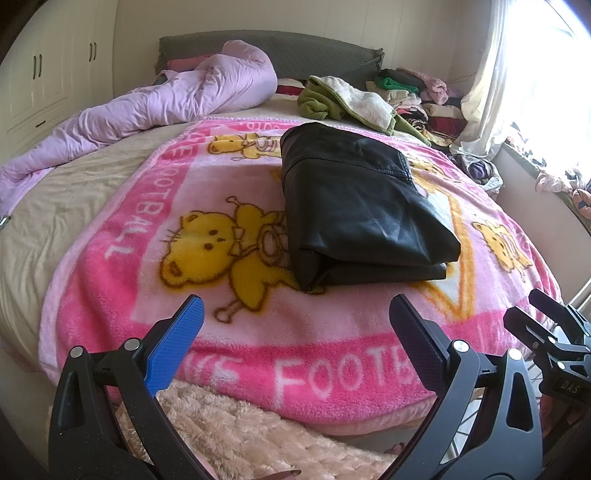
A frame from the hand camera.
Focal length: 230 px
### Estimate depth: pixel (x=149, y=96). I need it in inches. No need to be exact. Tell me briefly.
The distance from the camera to pixel (x=149, y=96) is 23 in.

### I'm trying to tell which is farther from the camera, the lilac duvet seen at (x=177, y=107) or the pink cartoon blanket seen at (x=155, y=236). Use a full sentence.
Of the lilac duvet seen at (x=177, y=107) and the pink cartoon blanket seen at (x=155, y=236), the one sitting further away is the lilac duvet.

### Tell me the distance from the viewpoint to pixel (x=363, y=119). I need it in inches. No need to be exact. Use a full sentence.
From where the picture was taken, pixel (x=363, y=119) is about 37 in away.

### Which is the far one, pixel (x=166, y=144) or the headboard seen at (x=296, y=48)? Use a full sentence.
Depth comparison of pixel (x=166, y=144) and the headboard seen at (x=296, y=48): the farther is the headboard seen at (x=296, y=48).

